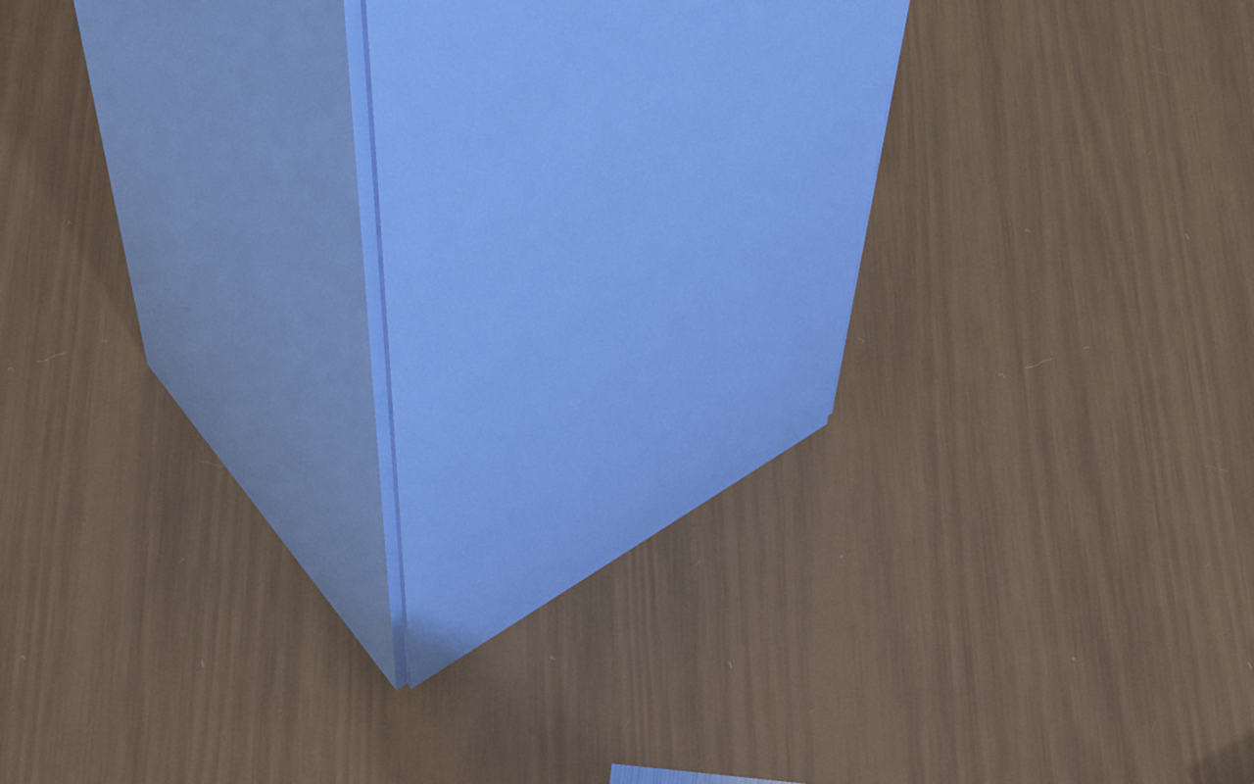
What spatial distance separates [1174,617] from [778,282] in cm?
27.6

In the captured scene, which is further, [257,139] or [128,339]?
[128,339]

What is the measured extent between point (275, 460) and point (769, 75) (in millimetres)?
327

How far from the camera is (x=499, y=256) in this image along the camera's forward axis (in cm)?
108.1

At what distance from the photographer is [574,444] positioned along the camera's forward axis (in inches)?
49.15

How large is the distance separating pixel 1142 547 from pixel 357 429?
43.7 cm

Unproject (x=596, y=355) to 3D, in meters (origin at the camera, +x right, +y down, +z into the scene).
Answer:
(-0.013, -0.016, 1.197)

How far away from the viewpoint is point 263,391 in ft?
4.109

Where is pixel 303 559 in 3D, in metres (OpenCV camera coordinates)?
(-0.155, 0.080, 1.355)

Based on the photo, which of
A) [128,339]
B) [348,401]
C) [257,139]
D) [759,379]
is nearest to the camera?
[257,139]

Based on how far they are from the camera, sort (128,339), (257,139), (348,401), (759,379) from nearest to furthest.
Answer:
(257,139)
(348,401)
(759,379)
(128,339)

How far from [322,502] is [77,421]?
0.650 ft

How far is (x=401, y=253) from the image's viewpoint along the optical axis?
1033 mm

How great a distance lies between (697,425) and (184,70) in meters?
0.334

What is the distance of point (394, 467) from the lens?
1160mm

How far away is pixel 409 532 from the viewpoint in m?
1.209

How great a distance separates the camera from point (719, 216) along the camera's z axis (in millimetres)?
1174

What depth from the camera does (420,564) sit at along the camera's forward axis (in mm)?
1240

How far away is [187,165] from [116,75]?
5.6cm

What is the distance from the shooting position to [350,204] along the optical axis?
100.6 cm

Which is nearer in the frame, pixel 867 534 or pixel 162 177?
pixel 162 177

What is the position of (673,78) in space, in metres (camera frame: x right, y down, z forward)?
(0.018, -0.118, 1.065)
